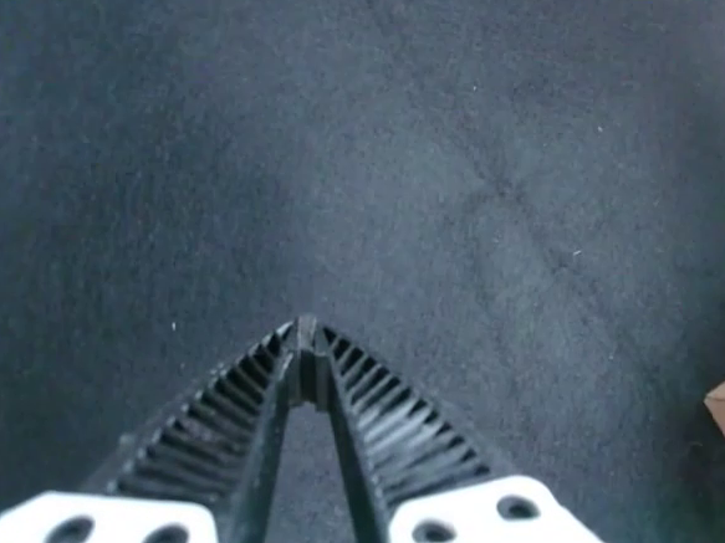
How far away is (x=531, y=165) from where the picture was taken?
0.204 metres

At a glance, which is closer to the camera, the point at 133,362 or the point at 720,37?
the point at 133,362

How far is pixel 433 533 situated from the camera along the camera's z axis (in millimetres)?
74

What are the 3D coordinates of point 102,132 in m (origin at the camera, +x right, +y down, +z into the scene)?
(-0.072, -0.039, 0.157)

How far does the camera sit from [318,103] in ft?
0.597

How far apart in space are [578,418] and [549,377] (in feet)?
0.053

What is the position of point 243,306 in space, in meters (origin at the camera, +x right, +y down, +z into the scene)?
(-0.033, 0.010, 0.157)

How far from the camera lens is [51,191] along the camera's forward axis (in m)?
0.149

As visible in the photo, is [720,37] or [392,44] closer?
[392,44]

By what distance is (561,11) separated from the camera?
9.11 inches

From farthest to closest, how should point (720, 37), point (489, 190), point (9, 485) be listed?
1. point (720, 37)
2. point (489, 190)
3. point (9, 485)

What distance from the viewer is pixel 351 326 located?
165mm

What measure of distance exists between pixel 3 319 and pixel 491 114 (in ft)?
0.540

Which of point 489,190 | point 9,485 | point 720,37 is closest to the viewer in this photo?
point 9,485

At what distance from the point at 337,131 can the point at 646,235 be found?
0.408ft

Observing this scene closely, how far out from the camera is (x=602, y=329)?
19.4 centimetres

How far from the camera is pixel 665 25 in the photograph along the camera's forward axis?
25.1 centimetres

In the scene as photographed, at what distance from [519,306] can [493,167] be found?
0.050 m

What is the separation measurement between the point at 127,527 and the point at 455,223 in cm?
13.9

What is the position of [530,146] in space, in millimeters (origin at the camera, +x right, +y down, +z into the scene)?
(62, -46, 206)

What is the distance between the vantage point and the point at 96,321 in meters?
0.144

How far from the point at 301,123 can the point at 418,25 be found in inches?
2.54

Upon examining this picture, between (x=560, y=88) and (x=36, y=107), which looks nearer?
(x=36, y=107)
